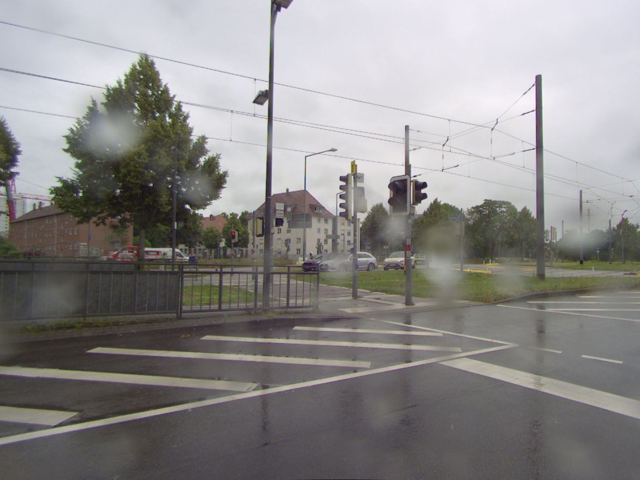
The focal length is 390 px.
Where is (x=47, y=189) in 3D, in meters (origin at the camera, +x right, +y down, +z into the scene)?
(-17.30, -3.07, 26.16)

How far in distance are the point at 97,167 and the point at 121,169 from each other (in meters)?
2.63

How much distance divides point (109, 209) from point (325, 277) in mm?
16690

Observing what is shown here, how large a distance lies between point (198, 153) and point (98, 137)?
655 centimetres

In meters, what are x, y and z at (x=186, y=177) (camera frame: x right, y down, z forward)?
(-10.01, -4.52, 30.43)

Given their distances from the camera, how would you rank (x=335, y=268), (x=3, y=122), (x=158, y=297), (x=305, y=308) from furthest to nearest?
(x=3, y=122), (x=335, y=268), (x=305, y=308), (x=158, y=297)

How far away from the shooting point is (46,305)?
6329 millimetres

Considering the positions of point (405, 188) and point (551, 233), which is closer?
point (405, 188)

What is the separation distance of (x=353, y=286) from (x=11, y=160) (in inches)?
985

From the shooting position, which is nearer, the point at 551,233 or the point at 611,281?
the point at 611,281

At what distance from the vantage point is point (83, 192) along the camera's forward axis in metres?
27.0

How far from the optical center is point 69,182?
88.7ft

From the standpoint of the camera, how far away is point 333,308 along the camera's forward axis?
8934 mm

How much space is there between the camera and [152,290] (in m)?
7.07

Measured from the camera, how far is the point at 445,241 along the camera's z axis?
7656 cm

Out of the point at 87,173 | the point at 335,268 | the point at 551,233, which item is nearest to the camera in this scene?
the point at 335,268

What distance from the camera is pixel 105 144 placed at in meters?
27.2

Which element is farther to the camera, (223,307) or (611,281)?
(611,281)

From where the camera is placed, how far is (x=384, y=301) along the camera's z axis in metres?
10.3

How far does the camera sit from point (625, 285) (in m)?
13.4

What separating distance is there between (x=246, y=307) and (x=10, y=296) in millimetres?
3634

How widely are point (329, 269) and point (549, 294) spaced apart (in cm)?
1329

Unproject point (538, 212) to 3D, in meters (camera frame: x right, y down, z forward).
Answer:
(9.30, -1.13, 16.23)
